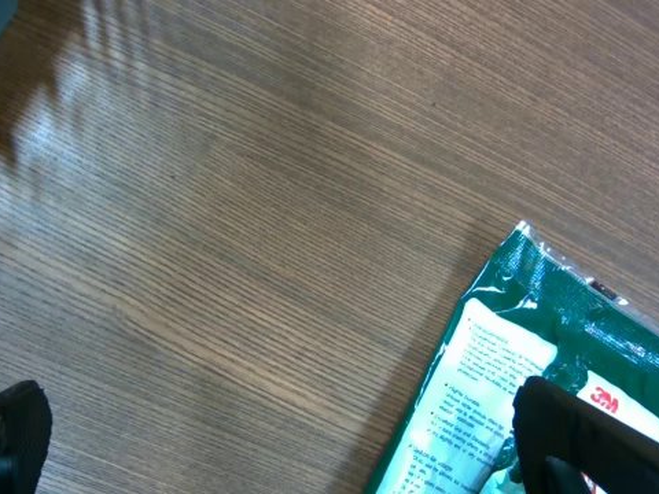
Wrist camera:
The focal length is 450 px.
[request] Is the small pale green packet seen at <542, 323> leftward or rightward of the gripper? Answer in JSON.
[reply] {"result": "right"}
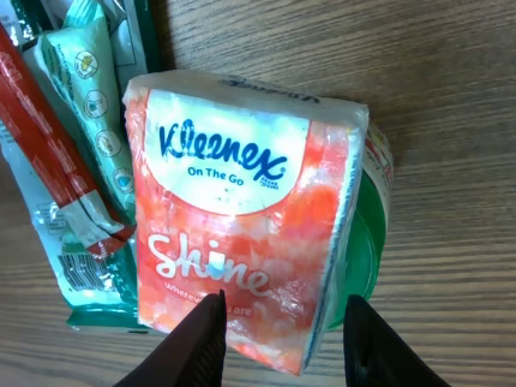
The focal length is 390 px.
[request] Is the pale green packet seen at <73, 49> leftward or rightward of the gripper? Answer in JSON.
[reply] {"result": "left"}
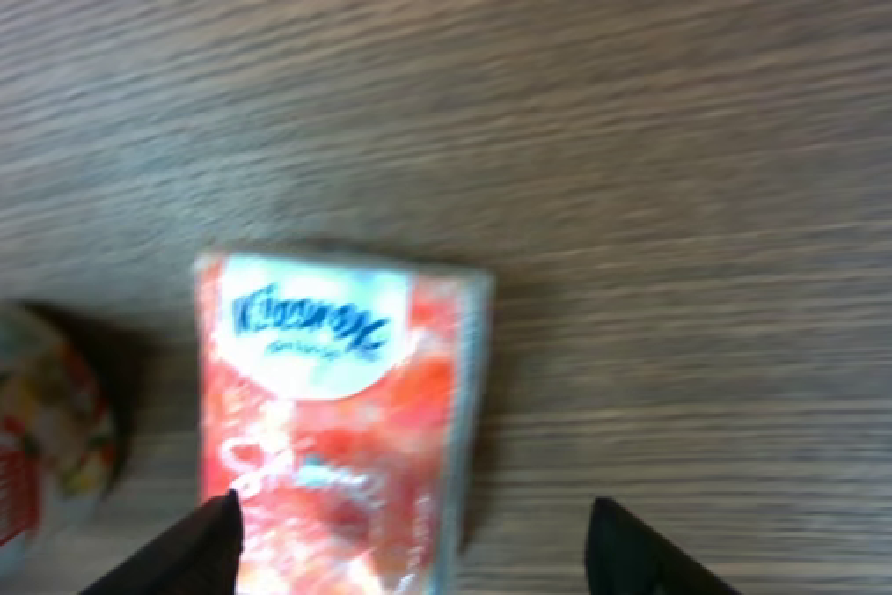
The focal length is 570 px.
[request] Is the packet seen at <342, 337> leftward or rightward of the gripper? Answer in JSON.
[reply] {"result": "left"}
